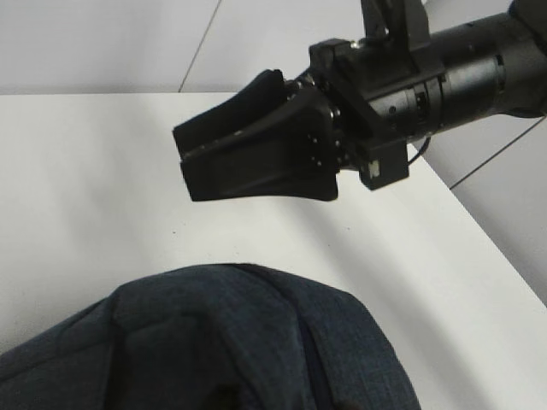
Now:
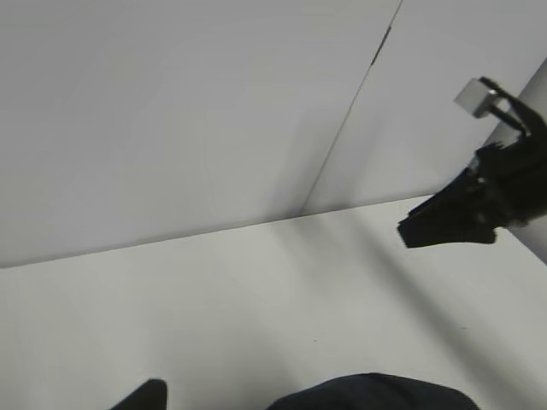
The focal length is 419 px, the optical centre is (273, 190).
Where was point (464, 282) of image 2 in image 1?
[349, 189]
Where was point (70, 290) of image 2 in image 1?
out of view
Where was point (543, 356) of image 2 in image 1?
[415, 264]
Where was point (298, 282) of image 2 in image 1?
[162, 179]
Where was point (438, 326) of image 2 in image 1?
[318, 233]
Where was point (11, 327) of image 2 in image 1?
out of view
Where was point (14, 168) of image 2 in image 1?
out of view
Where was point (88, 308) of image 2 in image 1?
out of view
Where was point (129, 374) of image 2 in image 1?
out of view
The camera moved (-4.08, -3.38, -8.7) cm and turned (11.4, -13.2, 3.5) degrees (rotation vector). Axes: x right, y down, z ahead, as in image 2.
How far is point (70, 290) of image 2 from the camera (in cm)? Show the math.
Same point in image 1: out of view, so can't triangulate
Estimated depth ≈ 42.3 cm
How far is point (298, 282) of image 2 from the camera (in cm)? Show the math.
Same point in image 1: (162, 179)
Lens distortion: small
Without the rotation = (162, 179) rotated by (-11.4, 13.2, -3.5) degrees = (262, 266)
Parallax in x = 262 − 298 = -36 px
Pixels from centre = 262 − 273 = -11 px
Depth = (focal length × move right − pixels from centre × move ahead) / parallax = (419 × (-4.08) − (-11) × (-8.7)) / (-36) = (-1709.52 − 95.7) / (-36) = -1805.22 / (-36) = 50.1 cm
